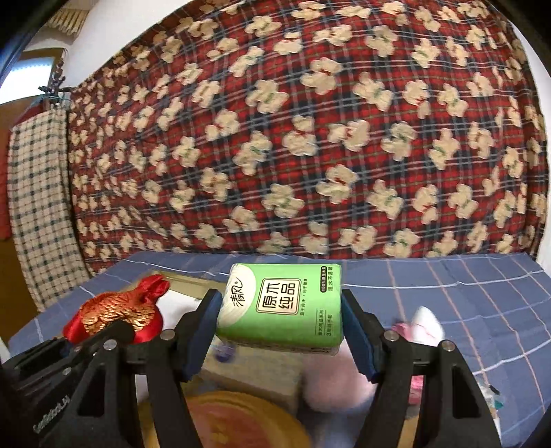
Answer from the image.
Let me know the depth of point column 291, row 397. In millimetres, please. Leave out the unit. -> 120
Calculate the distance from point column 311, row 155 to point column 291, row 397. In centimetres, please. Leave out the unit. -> 35.7
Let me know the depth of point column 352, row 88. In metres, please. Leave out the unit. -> 0.290
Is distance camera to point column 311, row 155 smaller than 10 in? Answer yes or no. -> No
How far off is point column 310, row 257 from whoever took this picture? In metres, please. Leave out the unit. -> 0.451
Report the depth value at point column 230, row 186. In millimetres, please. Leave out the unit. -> 417
